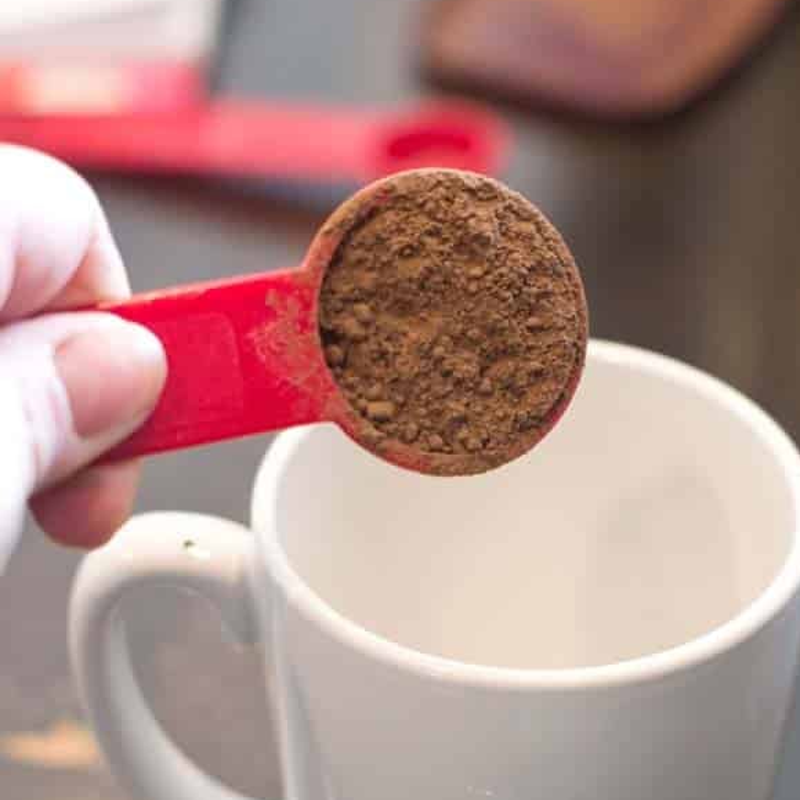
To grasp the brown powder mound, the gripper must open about 37mm.
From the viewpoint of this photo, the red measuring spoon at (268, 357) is 396mm away.
